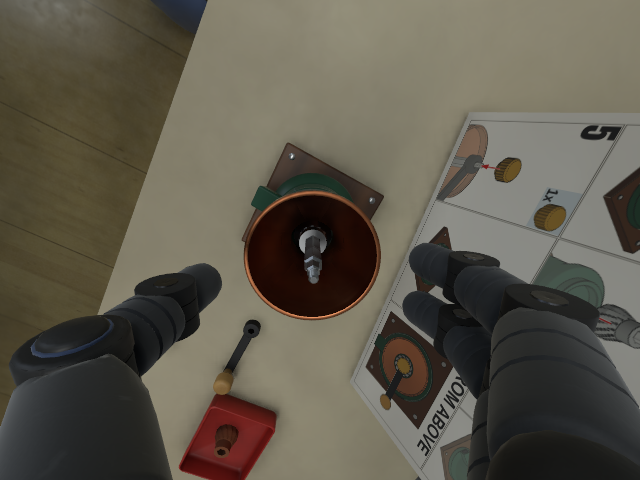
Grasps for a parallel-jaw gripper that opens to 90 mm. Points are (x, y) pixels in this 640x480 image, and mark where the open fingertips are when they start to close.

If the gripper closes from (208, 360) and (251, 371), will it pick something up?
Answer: Yes

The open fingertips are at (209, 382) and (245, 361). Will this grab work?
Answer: Yes

